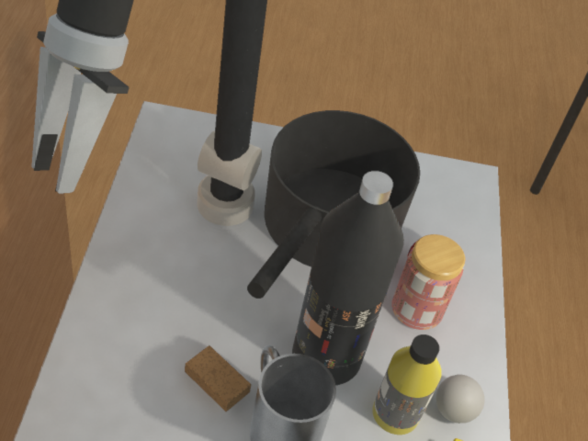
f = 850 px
depth from camera for the jar at 428,281
A rough figure will do.
103 cm
How far does the camera sit from the pot at 326,179? A rough figure will do.
126 cm
Give me the depth of the bottle at 408,386. A rough figure will do.
93 cm
Pixel 571,267: less than 120 cm from camera?
No
how about the ball at 459,399, is it farther than 70 cm from the camera
Yes
Where along the depth axis is pixel 54,123, counting from the camera? A rough figure will do.
68 cm
Of pixel 379,141 and pixel 443,429, which lies nearer to the camera?
Pixel 443,429
